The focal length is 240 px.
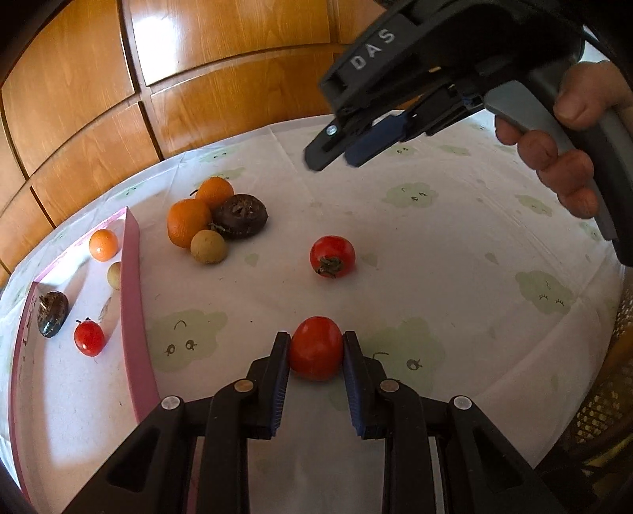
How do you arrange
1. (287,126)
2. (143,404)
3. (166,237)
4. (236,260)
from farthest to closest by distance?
(287,126) → (166,237) → (236,260) → (143,404)

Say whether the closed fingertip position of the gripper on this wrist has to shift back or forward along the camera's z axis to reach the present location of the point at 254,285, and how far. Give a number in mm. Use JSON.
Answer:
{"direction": "forward", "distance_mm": 26}

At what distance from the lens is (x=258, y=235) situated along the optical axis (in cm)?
19.0

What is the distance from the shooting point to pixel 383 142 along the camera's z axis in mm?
145

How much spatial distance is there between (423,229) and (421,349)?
10.4cm

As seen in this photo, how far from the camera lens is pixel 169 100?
304 mm

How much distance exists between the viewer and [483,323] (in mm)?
121

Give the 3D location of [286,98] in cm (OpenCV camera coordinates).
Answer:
(-5.5, -34.7, 38.3)

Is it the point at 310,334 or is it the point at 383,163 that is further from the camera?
the point at 383,163

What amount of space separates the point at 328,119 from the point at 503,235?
0.367 m

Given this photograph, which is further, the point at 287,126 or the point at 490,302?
the point at 287,126

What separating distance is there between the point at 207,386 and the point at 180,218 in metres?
0.126

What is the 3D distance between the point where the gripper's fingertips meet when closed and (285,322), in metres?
0.019

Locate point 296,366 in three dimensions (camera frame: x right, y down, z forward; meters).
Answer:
(-0.008, 0.040, 0.102)

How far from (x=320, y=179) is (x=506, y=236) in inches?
7.65

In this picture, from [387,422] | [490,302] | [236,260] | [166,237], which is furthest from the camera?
[166,237]

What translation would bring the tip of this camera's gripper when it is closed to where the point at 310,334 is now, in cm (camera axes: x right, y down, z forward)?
(-0.1, -0.9, -2.7)

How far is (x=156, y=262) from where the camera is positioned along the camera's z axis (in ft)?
0.596

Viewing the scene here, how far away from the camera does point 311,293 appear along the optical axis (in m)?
0.149

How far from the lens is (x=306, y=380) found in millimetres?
113

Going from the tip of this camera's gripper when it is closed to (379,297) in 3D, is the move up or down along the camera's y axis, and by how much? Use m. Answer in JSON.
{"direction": "up", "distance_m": 0.021}

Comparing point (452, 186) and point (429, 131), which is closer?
point (429, 131)

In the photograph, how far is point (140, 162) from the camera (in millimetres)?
363

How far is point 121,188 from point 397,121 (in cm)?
45.7

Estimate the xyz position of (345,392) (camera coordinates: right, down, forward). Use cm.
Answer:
(1.5, 5.6, 10.6)

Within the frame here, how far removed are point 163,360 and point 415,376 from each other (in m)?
0.145

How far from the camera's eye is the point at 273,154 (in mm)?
298
